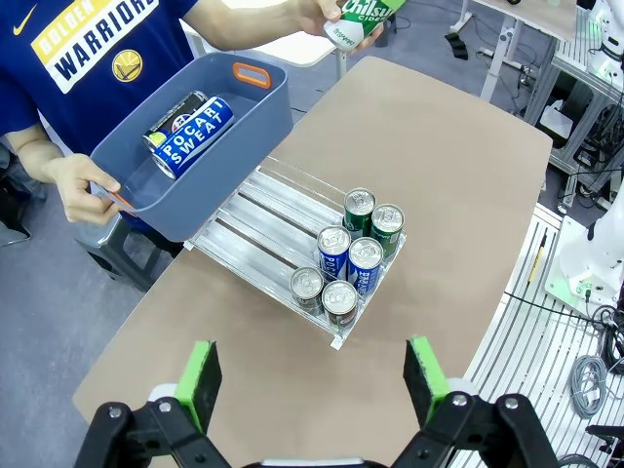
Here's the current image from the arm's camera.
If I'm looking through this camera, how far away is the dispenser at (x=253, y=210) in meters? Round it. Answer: 0.73 metres
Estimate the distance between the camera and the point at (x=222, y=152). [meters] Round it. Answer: 0.42 metres
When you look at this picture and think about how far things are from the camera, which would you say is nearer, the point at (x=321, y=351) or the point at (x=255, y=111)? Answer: The point at (x=255, y=111)
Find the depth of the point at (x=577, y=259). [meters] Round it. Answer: 0.66 metres
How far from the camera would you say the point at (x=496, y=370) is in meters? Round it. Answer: 0.66 metres
